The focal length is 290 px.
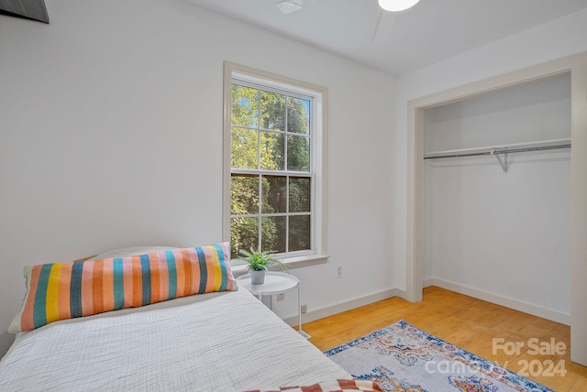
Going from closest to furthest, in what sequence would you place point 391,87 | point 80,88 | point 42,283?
point 42,283, point 80,88, point 391,87

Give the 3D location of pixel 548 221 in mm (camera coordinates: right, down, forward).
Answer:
(2580, 256, 2930)

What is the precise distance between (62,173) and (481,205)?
4036mm

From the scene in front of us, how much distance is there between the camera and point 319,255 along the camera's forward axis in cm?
286

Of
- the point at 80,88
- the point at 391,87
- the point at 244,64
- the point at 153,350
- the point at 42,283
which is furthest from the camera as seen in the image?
the point at 391,87

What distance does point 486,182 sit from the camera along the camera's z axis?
3398mm

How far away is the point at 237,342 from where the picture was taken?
1.19 meters

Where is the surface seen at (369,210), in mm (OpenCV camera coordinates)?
(862, 162, 3293)

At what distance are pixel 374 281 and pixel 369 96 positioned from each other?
2.13 m

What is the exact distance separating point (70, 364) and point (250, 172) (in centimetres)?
177

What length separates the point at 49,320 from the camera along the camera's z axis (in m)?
1.33

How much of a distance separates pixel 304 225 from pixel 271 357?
6.21 feet

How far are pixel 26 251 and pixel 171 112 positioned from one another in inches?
48.4

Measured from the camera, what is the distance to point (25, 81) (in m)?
1.67

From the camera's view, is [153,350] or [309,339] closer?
[153,350]

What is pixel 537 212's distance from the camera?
299 cm

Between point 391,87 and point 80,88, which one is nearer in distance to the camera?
point 80,88

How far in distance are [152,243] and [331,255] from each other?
1699 millimetres

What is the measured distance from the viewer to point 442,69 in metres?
3.11

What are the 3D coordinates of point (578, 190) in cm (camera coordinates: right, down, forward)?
(214, -4, 217)

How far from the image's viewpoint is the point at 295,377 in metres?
0.97

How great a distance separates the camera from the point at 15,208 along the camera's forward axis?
1663mm

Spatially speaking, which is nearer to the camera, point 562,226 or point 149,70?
point 149,70
